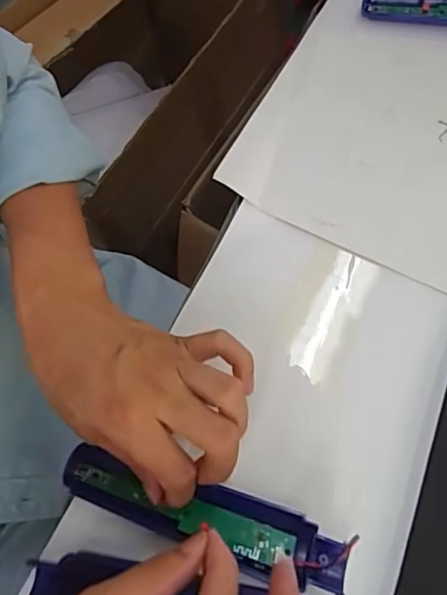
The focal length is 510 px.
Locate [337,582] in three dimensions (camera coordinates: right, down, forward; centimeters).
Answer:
(6.5, 15.5, 31.4)

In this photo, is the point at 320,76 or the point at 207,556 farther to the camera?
the point at 320,76

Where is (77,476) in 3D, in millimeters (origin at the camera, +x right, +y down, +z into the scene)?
(-89, 106, 343)

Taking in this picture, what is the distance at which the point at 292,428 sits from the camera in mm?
364

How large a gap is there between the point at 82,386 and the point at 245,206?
183 mm

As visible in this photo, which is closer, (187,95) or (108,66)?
(187,95)

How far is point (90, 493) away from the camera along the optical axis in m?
0.34

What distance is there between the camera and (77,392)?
0.970 feet

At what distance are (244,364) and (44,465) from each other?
214mm

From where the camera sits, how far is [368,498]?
0.35 metres

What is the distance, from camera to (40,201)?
0.34 m

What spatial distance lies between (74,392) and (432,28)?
1.447ft

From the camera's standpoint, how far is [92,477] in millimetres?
348

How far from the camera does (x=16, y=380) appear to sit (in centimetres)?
43.6

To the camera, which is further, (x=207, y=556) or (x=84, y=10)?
(x=84, y=10)

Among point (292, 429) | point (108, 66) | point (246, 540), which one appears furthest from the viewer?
point (108, 66)

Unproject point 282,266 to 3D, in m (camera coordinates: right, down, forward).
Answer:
(0.046, -0.025, 0.390)

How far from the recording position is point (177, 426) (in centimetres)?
29.2

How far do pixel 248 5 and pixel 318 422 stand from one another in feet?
2.37

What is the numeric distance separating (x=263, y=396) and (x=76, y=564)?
5.69 inches

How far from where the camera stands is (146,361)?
303mm

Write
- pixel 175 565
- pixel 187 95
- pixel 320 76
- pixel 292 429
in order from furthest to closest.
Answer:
pixel 187 95
pixel 320 76
pixel 292 429
pixel 175 565

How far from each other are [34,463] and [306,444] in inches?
8.54
